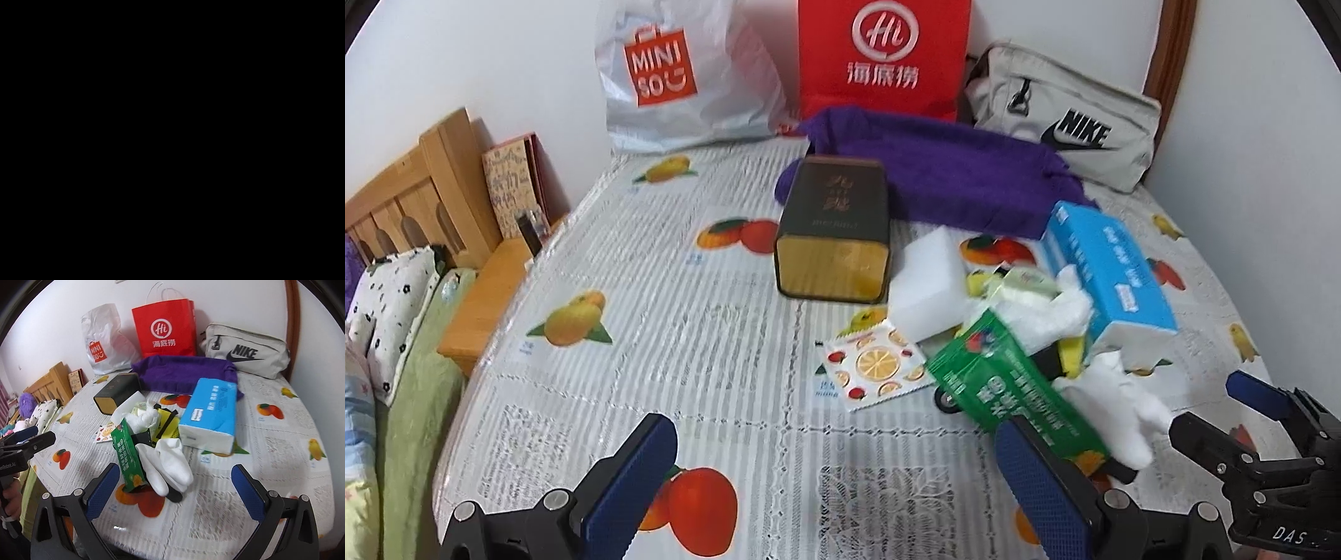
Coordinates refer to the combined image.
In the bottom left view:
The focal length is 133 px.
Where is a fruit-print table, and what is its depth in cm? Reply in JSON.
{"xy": [280, 435], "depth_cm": 22.3}
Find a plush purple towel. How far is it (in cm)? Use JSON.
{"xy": [183, 374], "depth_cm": 41.9}
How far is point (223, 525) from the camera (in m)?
0.138
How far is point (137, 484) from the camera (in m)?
0.179
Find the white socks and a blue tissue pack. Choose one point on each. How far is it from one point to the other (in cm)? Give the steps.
White socks: pixel (170, 465), depth ≈ 16.7 cm
Blue tissue pack: pixel (210, 413), depth ≈ 20.5 cm
Offset across the image ≈ 9.4 cm
Depth offset = 20.5 − 16.7 = 3.8 cm
Distance = √(offset across the image² + depth offset²) = √(9.4² + 3.8²) = 10.1 cm
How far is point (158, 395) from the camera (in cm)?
35.8
